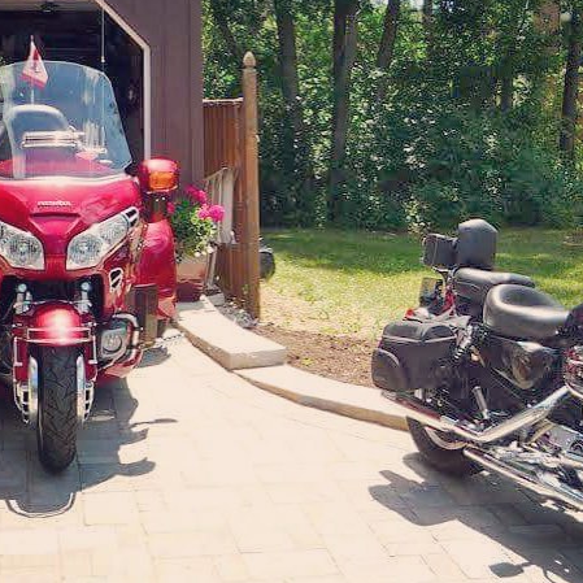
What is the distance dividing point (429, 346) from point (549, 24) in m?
15.9

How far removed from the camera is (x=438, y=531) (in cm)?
497

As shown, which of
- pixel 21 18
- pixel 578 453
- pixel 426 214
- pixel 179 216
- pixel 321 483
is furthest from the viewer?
pixel 426 214

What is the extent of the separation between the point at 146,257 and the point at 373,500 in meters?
2.14

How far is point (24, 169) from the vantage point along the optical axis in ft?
18.8

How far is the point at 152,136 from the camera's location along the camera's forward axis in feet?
31.4

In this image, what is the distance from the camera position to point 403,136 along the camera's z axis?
56.1 feet

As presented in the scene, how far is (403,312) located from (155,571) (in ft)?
18.3

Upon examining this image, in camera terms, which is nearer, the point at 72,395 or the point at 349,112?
the point at 72,395

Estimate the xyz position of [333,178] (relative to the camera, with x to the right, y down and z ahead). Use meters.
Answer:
(0.61, -1.65, 16.93)

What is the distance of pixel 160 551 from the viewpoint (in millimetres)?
4682

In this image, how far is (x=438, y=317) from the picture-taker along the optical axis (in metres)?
5.54

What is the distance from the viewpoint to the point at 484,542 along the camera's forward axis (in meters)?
4.87

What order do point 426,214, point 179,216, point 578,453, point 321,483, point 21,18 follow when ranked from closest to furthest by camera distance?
point 578,453
point 321,483
point 179,216
point 21,18
point 426,214

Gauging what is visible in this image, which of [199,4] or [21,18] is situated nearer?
[199,4]

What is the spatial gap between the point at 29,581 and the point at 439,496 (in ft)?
6.41

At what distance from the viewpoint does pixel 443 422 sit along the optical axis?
17.2 feet

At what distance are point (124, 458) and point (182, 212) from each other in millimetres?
3446

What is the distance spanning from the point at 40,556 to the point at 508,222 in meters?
12.8

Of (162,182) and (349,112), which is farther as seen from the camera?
(349,112)

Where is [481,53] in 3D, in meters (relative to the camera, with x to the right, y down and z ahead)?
(3.02, -3.78, 18.35)

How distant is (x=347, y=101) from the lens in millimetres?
17351

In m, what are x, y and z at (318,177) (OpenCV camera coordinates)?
(0.41, -1.70, 17.17)
